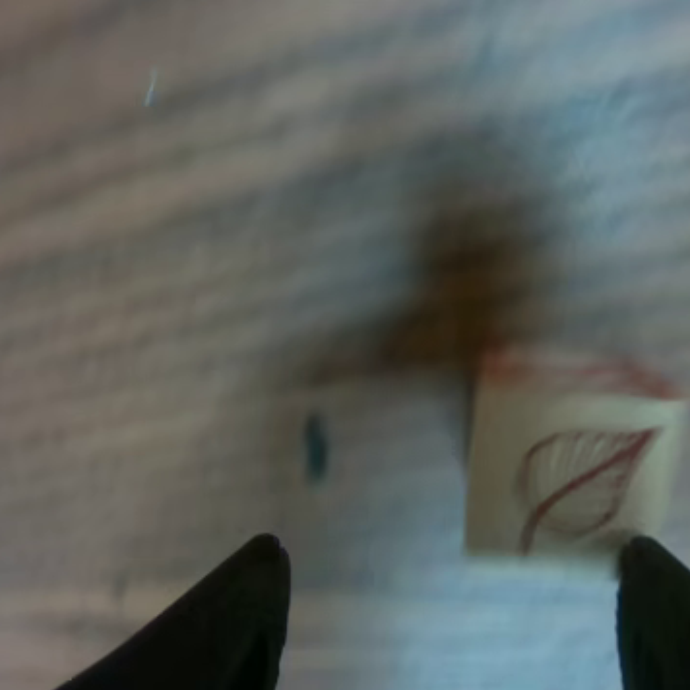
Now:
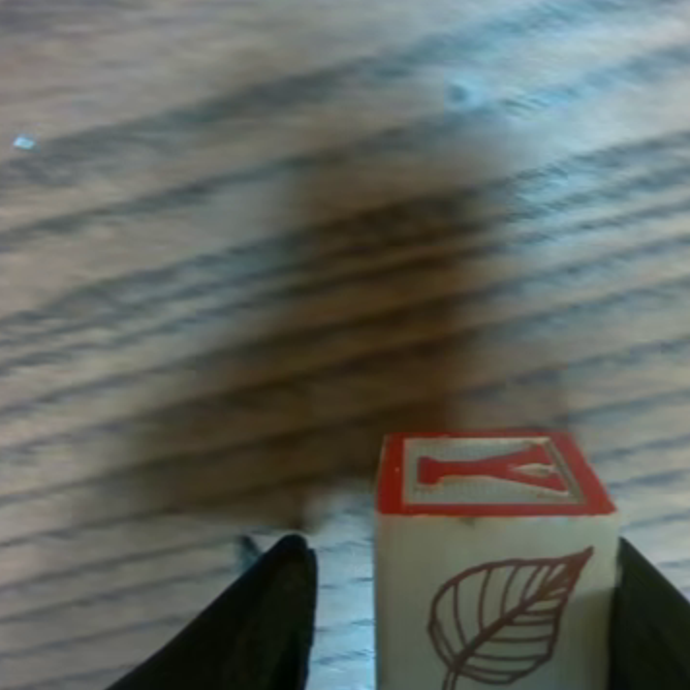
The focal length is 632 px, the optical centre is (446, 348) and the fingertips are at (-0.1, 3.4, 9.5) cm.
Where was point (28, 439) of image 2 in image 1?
[148, 328]
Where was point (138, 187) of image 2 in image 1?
[233, 127]
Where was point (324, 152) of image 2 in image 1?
[383, 94]
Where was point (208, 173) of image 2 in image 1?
[288, 114]
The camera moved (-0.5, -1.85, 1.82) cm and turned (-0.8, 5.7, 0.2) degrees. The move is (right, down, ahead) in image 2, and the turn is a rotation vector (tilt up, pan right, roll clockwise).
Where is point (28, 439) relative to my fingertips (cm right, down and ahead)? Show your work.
In image 1: (148, 328)
Lens distortion: small
Without the rotation = (148, 328) rotated by (0.8, -5.7, -0.2) degrees = (67, 319)
Shift in y = 319 - 439 = -120 px
Pixels from centre = 319 - 348 = -29 px
Depth = (focal length * move down - pixels from centre * move ahead) / shift = (632 * (-1.85) - (-29) * 1.82) / (-120) = (-1169.2 - (-52.78)) / (-120) = -1116.42 / (-120) = 9.3 cm
Right of the camera = (x - centre x) * depth / focal length = (28 - 446) * 9.3 / 632 = -6.2 cm
Down from the camera = (y - centre y) * depth / focal length = (439 - 348) * 9.3 / 632 = 1.3 cm
From the fingertips = (right, down, depth) - fingertips = (-6.2, 1.3, 9.3) - (-0.1, 3.4, 9.5) = (-6.1, -2.1, -0.2) cm
Would the fingertips close on that exact spot? no
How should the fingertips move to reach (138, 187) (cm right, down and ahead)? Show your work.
In image 1: (233, 127)
Lens distortion: small
Without the rotation = (233, 127) rotated by (0.8, -5.7, -0.2) degrees = (158, 109)
Shift in y = 109 - 187 = -78 px
Pixels from centre = 109 - 348 = -239 px
Depth = (focal length * move down - pixels from centre * move ahead) / shift = (632 * (-1.85) - (-239) * 1.82) / (-78) = (-1169.2 - (-434.98)) / (-78) = -734.22 / (-78) = 9.4 cm
Right of the camera = (x - centre x) * depth / focal length = (138 - 446) * 9.4 / 632 = -4.6 cm
Down from the camera = (y - centre y) * depth / focal length = (187 - 348) * 9.4 / 632 = -2.4 cm
From the fingertips = (right, down, depth) - fingertips = (-4.6, -2.4, 9.4) - (-0.1, 3.4, 9.5) = (-4.5, -5.8, -0.1) cm
Would the fingertips close on that exact spot? no
